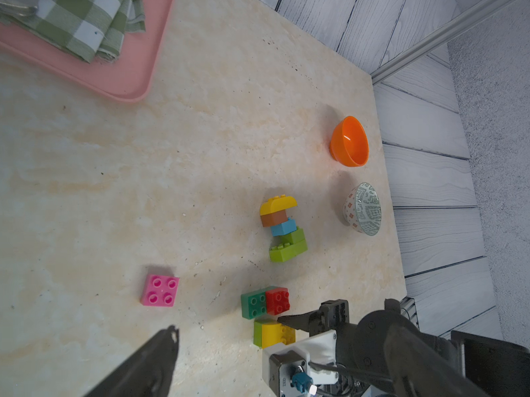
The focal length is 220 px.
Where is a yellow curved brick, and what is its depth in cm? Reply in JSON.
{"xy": [278, 203], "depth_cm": 36.9}
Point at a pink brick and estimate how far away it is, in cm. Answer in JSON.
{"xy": [161, 286], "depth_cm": 25.5}
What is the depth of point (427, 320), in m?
0.700
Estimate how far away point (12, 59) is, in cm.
21.3
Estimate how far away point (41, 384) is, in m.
0.199
